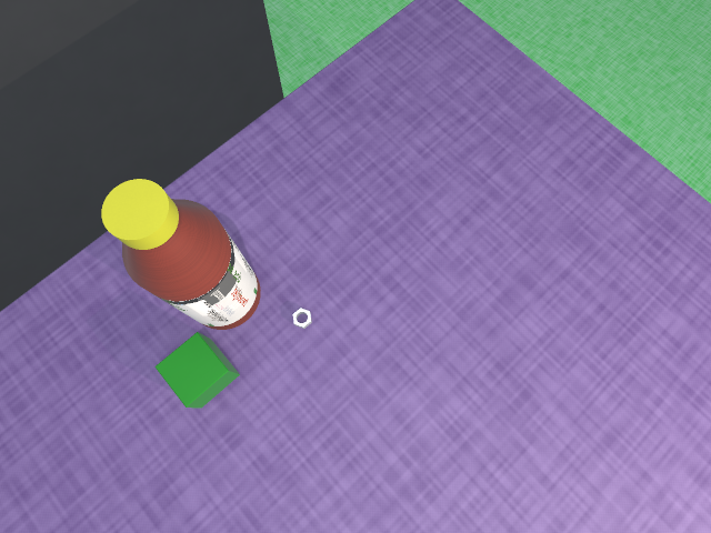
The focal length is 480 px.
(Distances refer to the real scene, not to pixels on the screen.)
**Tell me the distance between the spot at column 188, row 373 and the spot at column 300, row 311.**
8.9cm

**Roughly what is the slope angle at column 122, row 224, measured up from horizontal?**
0 degrees

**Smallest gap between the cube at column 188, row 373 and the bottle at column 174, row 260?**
0.8cm

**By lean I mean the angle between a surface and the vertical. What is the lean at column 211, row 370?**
90 degrees

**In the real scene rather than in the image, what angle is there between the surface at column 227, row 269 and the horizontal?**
90 degrees

